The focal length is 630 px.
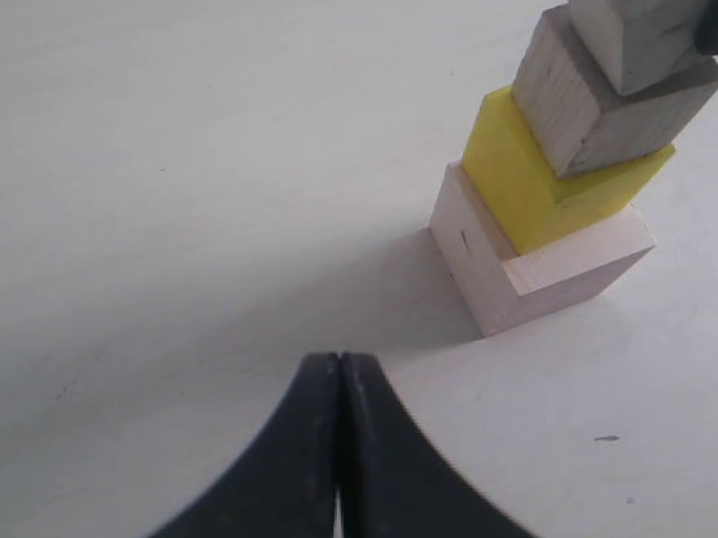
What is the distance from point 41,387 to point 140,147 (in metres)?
0.17

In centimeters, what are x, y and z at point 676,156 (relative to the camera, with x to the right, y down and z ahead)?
(21.6, -7.7, 43.8)

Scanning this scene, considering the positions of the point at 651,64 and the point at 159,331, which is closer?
the point at 651,64

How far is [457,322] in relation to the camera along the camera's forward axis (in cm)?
38.7

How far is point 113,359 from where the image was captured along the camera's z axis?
14.61 inches

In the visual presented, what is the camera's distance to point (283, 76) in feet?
1.49

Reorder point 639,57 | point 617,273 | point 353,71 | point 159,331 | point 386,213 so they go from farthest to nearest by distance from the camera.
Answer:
point 353,71 > point 386,213 > point 159,331 > point 617,273 > point 639,57

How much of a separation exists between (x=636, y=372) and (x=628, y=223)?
3.96 inches

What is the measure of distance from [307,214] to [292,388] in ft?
1.04

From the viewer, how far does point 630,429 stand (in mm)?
367

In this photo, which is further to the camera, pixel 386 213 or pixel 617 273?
pixel 386 213

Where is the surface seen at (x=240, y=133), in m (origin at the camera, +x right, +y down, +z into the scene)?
(-0.083, -0.095, 0.435)

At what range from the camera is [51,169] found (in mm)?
419

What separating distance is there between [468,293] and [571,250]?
7.7cm

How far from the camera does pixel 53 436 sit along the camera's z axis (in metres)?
0.35

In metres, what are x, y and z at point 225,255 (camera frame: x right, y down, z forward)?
(-0.085, -0.009, 0.399)

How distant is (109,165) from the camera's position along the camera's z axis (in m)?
0.42

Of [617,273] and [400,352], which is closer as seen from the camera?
[617,273]

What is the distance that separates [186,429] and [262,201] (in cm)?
15.0

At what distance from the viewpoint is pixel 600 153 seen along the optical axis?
25.3 centimetres

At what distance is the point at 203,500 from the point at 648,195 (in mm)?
418

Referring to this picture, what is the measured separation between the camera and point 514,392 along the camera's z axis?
372 millimetres

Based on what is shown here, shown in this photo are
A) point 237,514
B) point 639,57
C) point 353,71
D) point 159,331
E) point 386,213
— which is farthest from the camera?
point 353,71
